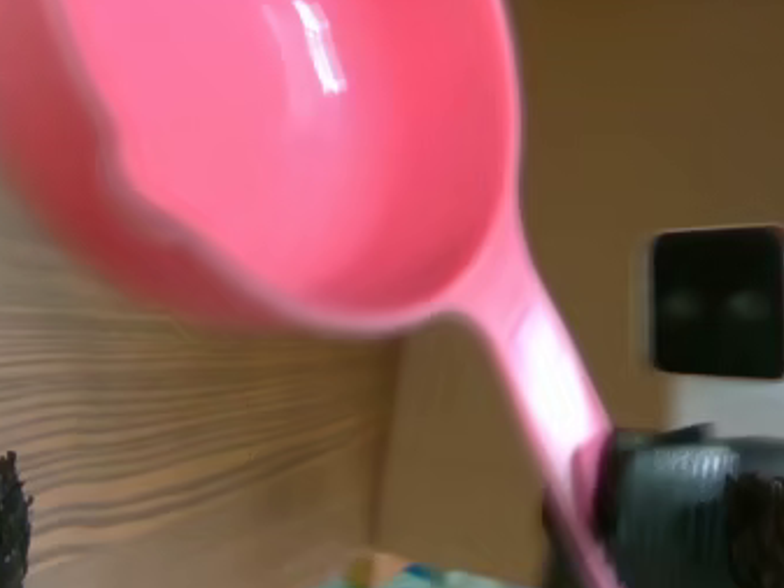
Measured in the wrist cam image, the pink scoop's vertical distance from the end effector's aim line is 4.3 cm up.
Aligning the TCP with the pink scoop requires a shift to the left.
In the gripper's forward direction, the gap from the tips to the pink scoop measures 3.2 cm.
